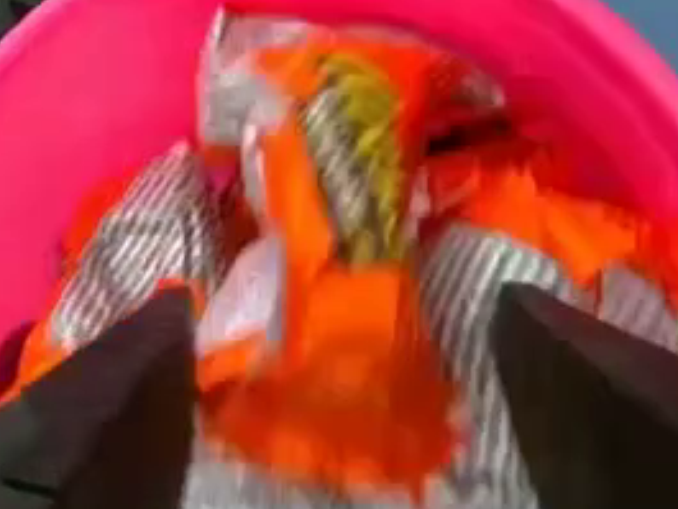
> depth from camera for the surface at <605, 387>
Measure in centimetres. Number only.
8.0
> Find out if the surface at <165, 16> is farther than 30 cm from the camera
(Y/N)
N.
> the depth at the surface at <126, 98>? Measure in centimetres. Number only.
15.5
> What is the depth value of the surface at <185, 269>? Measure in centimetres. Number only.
16.0
